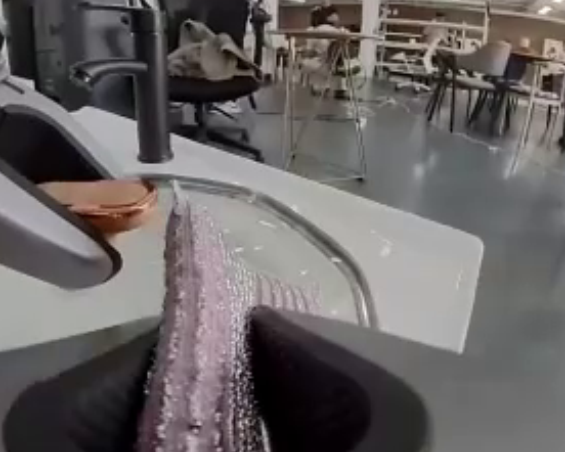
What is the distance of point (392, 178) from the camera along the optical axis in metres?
1.58

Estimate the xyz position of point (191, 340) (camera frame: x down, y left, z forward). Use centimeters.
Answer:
(3.1, 2.3, 8.0)

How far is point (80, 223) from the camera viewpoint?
112 mm

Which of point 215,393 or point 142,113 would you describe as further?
point 142,113

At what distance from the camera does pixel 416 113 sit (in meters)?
2.85

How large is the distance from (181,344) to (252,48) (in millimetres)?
1576

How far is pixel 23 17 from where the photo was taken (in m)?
1.06

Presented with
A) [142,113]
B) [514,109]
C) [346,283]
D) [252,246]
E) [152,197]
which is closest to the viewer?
[152,197]

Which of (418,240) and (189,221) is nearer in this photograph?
(189,221)

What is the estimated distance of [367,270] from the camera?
0.689ft

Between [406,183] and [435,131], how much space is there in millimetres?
1139

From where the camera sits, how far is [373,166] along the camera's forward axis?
1.71 metres

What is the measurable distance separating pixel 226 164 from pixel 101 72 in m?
0.17

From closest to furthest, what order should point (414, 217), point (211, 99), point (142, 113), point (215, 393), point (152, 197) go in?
point (215, 393) → point (152, 197) → point (414, 217) → point (142, 113) → point (211, 99)

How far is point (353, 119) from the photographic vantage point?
2451 millimetres

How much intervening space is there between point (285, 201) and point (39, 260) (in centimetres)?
20.3

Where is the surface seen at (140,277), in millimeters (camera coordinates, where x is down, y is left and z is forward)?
(36, 91, 189)

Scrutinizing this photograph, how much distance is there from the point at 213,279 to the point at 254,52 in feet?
4.86

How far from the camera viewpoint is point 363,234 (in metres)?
0.24

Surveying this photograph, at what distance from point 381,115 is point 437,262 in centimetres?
277.0

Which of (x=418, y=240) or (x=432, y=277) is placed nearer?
(x=432, y=277)

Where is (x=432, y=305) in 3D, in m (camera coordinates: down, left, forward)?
(0.050, -0.092, 0.187)

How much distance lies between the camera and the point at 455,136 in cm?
230.6
